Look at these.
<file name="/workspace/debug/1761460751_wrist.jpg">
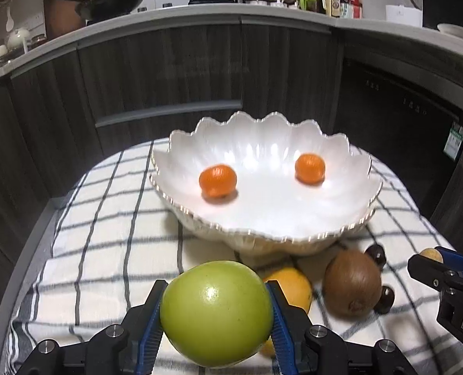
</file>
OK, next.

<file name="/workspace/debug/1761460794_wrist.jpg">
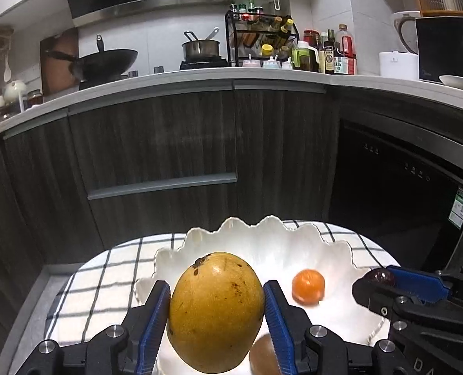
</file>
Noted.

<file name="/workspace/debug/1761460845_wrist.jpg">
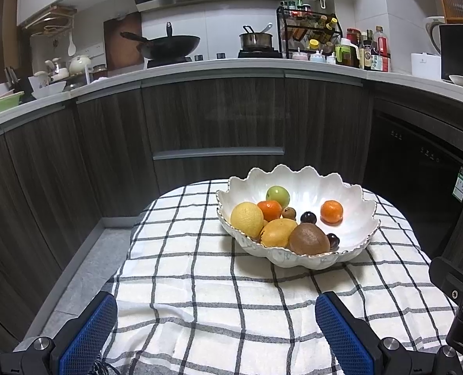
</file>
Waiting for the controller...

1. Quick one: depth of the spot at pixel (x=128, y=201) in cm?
Approx. 117.8 cm
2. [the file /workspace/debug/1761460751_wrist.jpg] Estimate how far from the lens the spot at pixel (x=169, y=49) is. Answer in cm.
Approx. 74.5 cm
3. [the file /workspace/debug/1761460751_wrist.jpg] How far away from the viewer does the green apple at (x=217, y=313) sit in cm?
Approx. 7.6 cm
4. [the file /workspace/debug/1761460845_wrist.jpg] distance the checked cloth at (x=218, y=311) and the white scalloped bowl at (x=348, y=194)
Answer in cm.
Approx. 33.8 cm
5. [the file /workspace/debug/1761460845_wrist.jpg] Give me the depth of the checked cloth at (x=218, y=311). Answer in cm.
Approx. 27.9 cm
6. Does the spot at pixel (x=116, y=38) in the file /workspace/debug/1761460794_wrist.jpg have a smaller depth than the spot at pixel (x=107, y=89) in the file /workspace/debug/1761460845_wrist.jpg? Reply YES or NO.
NO
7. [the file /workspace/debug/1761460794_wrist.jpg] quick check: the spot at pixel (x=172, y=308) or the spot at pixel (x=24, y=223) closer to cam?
The spot at pixel (x=172, y=308)
